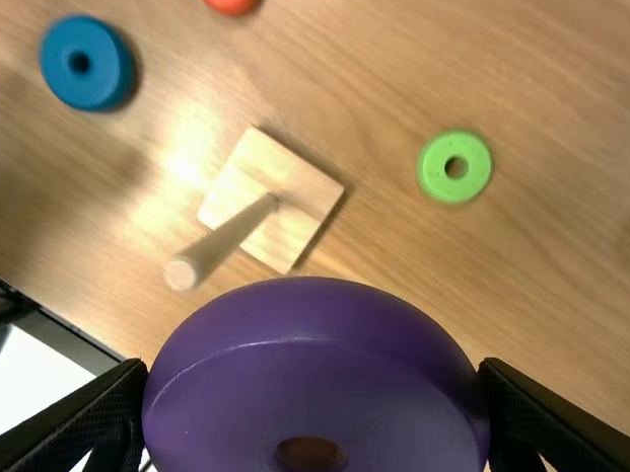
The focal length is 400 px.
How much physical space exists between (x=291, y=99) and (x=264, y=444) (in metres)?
0.26

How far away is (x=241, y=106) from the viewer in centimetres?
30.2

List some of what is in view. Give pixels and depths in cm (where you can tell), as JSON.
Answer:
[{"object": "purple ring", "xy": [318, 374]}, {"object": "wooden peg", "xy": [220, 242], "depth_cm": 16.0}]

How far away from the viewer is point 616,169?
0.960 feet

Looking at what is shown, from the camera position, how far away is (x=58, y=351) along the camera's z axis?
37.4 cm

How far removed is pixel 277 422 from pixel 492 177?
0.28 m

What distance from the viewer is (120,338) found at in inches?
14.01

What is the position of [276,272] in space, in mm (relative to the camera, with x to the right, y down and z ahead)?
(-32, 31, 329)

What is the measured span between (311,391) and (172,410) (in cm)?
2.9

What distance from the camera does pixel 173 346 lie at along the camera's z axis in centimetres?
8.0

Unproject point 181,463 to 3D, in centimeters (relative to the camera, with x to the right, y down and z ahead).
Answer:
(-2.9, 5.0, 8.5)

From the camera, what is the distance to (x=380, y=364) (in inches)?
2.77

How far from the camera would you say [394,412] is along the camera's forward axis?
7.5cm

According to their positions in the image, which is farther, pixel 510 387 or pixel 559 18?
pixel 559 18

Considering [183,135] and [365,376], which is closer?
[365,376]

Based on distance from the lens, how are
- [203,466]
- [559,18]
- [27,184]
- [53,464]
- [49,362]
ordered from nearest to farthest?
[53,464] → [203,466] → [559,18] → [27,184] → [49,362]

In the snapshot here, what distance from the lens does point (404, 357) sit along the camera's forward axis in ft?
0.23

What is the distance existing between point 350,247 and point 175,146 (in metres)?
0.16
